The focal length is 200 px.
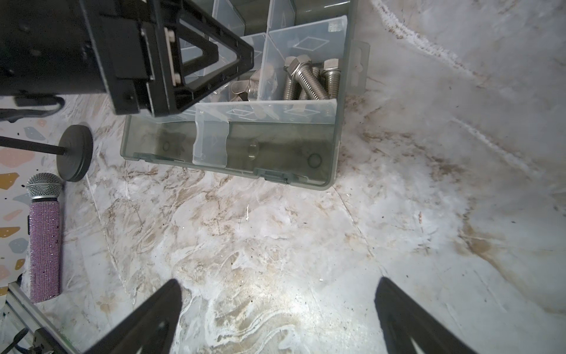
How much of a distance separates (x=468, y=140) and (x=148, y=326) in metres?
0.239

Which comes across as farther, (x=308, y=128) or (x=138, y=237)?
(x=138, y=237)

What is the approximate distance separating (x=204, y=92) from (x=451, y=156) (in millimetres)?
206

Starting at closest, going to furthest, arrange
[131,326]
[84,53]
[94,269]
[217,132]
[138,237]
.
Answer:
[131,326] → [84,53] → [217,132] → [138,237] → [94,269]

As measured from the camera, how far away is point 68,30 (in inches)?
4.13

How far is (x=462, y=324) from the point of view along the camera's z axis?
15.6 centimetres

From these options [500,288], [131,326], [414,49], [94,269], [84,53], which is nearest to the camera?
[131,326]

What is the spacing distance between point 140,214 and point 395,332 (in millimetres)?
368

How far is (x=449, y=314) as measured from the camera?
0.159 metres

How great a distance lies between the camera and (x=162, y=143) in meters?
0.317

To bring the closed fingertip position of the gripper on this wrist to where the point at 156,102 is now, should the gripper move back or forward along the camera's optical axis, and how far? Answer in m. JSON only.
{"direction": "forward", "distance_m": 0.024}

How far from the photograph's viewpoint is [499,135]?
0.157 m

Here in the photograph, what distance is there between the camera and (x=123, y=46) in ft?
0.341

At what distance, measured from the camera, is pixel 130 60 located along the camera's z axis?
0.107 m

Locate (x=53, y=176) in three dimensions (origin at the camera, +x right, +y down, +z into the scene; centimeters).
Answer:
(-48.4, 0.1, 42.6)

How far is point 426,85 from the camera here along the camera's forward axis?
18.0 centimetres

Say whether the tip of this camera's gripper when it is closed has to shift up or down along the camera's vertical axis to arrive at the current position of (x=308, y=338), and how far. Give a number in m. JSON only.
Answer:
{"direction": "down", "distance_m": 0.104}

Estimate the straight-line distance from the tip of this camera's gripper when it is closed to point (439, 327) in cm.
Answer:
6.0

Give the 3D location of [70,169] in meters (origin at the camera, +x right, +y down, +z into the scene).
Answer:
(-0.427, -0.012, 0.406)

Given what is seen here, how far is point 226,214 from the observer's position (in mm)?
257

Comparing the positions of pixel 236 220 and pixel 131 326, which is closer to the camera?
pixel 131 326

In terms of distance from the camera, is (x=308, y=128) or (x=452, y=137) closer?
(x=452, y=137)

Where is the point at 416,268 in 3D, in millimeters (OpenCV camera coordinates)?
(119, 75, 171)

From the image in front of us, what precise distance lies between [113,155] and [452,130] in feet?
1.652

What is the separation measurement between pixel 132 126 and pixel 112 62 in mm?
222

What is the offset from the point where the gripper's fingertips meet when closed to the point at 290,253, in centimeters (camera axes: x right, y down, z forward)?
(1.3, 2.9, 12.2)

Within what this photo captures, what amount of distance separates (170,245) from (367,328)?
0.878 feet
